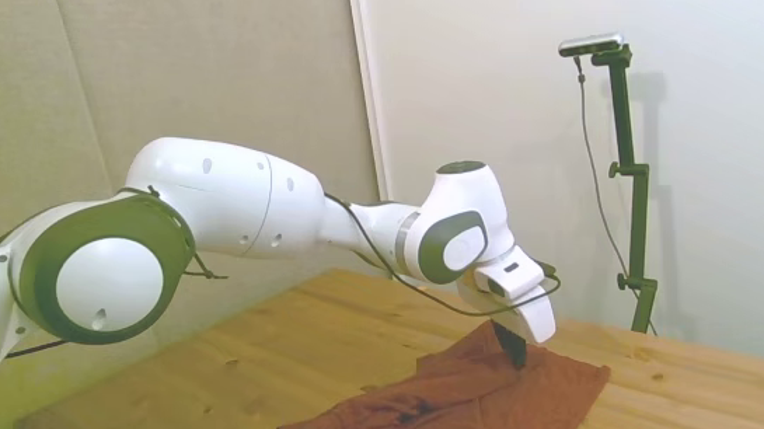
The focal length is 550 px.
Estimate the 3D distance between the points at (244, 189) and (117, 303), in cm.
15.1
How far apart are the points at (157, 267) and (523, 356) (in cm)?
59.1
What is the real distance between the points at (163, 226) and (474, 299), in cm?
53.6
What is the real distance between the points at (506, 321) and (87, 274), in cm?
56.1
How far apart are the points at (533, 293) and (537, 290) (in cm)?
0.8
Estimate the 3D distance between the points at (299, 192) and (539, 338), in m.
0.392
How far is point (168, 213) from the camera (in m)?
0.447
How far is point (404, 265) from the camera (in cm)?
70.4
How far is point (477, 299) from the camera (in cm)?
85.6
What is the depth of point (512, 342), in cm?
83.2
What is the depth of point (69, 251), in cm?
38.0
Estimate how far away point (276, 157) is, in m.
0.549
